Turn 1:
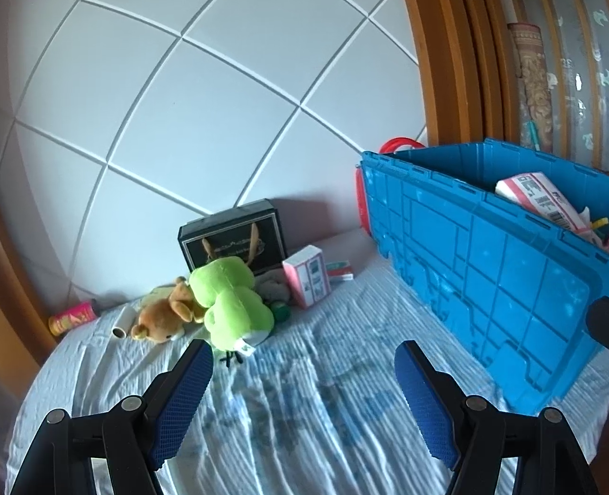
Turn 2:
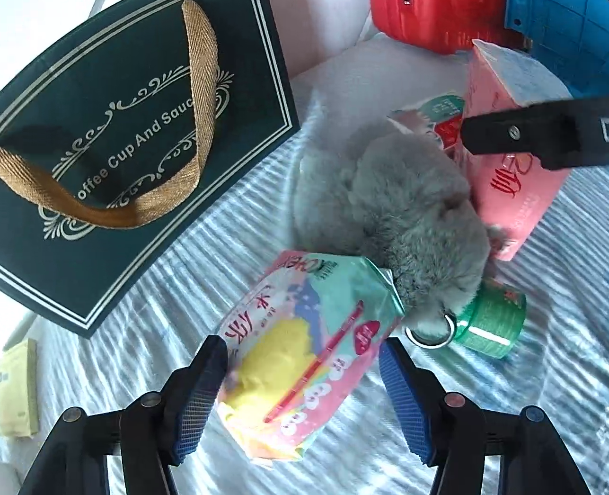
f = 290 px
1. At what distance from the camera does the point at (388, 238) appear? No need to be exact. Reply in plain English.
Looks like 121 millimeters.
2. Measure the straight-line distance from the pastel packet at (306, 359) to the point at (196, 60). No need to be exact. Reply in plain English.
Roughly 169 millimeters in a straight line.
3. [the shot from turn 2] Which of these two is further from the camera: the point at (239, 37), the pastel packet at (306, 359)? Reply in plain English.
That would be the point at (239, 37).
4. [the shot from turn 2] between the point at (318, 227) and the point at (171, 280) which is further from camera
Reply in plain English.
The farther one is the point at (171, 280).
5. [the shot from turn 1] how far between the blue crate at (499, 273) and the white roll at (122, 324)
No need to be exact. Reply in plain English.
~832 millimeters
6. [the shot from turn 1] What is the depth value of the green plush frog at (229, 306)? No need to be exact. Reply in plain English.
Roughly 546 millimeters from the viewpoint.
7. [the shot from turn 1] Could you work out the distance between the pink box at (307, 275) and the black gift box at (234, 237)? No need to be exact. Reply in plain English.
I get 247 millimeters.
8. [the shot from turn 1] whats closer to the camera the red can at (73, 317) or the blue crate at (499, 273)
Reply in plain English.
The blue crate sits closer.
